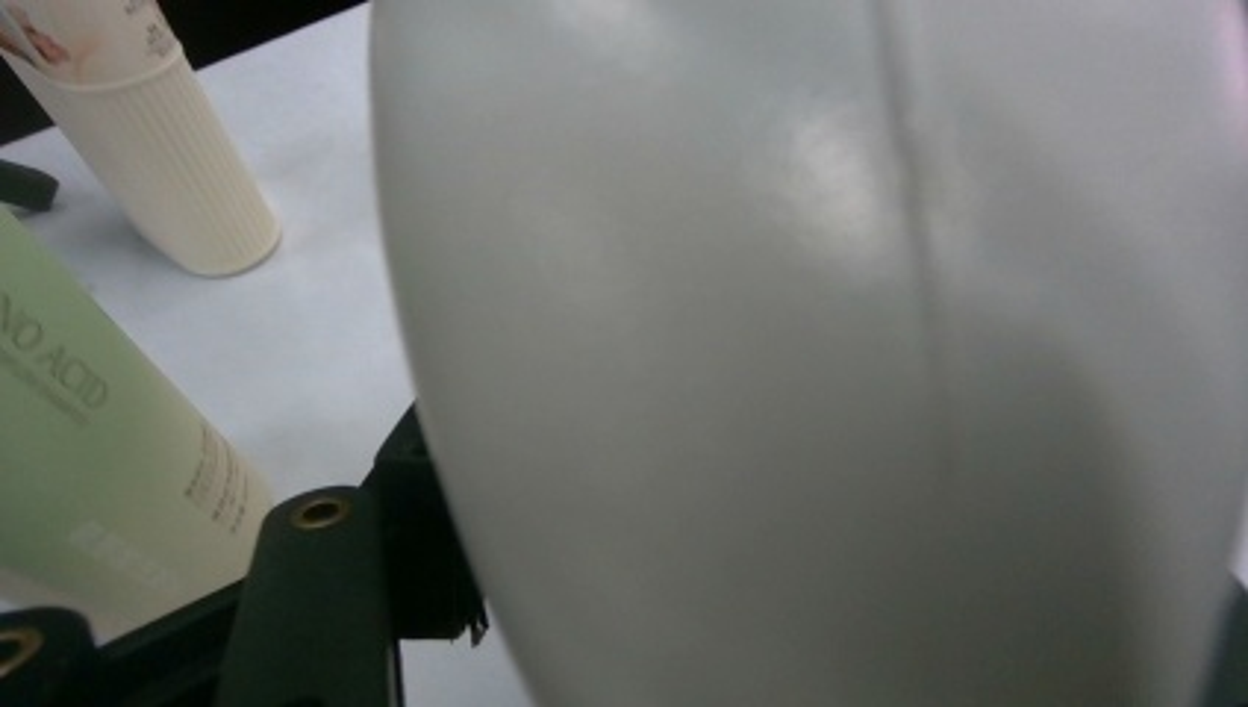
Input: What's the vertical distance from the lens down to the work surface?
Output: 25.9 centimetres.
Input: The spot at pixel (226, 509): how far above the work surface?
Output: 3.7 centimetres.
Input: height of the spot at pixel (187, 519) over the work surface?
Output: 5.2 centimetres.
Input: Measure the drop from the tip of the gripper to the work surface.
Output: 16.5 centimetres.
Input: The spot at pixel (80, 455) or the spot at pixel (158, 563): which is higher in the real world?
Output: The spot at pixel (80, 455).
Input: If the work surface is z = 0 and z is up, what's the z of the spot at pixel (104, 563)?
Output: 6.4 centimetres.
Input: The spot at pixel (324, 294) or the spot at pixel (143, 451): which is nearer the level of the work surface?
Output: The spot at pixel (324, 294).
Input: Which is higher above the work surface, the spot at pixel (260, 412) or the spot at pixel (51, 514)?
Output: The spot at pixel (51, 514).
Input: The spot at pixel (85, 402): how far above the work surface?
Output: 11.1 centimetres.
